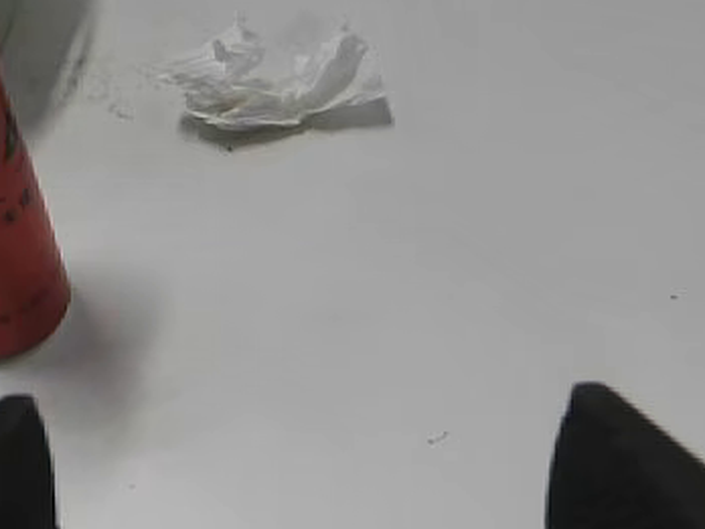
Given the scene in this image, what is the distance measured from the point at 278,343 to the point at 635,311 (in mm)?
141

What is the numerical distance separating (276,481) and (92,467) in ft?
0.214

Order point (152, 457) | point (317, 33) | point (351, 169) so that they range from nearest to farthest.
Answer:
point (152, 457) < point (351, 169) < point (317, 33)

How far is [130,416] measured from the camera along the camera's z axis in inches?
14.22

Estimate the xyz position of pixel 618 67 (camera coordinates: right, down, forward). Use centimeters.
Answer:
(12.9, -9.5, 48.9)

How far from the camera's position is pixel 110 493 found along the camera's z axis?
1.123 feet

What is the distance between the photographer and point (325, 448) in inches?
14.00

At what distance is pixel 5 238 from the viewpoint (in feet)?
1.089

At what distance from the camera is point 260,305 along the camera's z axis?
0.394 m

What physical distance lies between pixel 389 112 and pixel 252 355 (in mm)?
148

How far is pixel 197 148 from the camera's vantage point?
1.468 feet

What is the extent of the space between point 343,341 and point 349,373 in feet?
0.049

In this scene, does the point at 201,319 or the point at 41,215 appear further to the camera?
the point at 201,319

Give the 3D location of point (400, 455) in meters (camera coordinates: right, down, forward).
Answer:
(0.017, 0.068, 0.355)

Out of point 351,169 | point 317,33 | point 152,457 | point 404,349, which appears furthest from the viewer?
point 317,33

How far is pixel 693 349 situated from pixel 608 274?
4.4 centimetres

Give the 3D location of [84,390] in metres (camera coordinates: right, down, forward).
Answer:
(-0.100, 0.047, 0.367)

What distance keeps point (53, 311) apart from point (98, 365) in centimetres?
2.7

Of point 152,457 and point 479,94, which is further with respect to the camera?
point 479,94

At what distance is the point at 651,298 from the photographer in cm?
40.1

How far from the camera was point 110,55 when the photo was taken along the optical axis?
486 mm

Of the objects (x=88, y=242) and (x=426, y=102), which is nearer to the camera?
(x=88, y=242)

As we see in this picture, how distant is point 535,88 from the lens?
1.569 ft
